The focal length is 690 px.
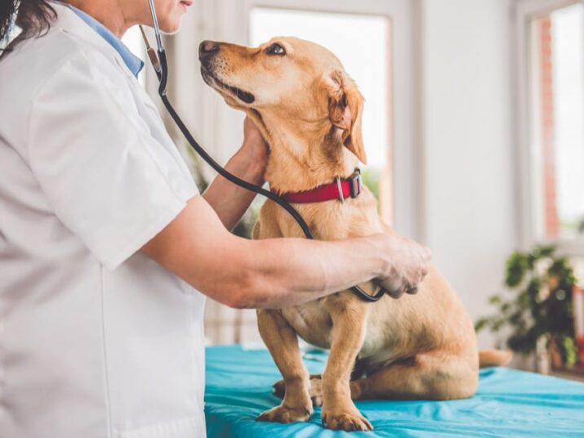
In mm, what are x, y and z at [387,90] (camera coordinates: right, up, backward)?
(503, 677, -3613)

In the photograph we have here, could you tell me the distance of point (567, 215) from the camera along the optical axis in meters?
3.42

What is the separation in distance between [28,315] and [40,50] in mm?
314

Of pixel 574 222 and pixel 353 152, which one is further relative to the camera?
pixel 574 222

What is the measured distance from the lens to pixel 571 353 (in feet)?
9.45

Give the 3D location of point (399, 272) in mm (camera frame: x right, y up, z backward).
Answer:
(154, -77, -982)

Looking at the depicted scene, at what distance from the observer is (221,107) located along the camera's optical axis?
3.18 m

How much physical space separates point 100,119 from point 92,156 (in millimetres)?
42

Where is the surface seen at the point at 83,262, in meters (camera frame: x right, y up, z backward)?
(-0.24, -0.05, -0.81)

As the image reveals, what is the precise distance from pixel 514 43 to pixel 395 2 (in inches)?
27.0

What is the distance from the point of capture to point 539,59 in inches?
144

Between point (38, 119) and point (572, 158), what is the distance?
3132 mm

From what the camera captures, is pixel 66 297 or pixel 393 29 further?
pixel 393 29

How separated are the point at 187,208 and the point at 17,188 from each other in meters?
0.21

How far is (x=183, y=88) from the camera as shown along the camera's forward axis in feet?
10.4

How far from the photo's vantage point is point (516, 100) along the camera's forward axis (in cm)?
368

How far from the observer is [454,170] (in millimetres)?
3552

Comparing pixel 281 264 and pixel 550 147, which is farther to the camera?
pixel 550 147

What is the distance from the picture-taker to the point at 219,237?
0.81 metres

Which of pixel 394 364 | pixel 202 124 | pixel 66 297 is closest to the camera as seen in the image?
pixel 66 297

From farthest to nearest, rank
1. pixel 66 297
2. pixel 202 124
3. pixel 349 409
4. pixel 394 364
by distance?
pixel 202 124, pixel 394 364, pixel 349 409, pixel 66 297

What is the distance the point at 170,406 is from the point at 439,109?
294 cm

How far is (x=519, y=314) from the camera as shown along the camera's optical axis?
3.11 meters
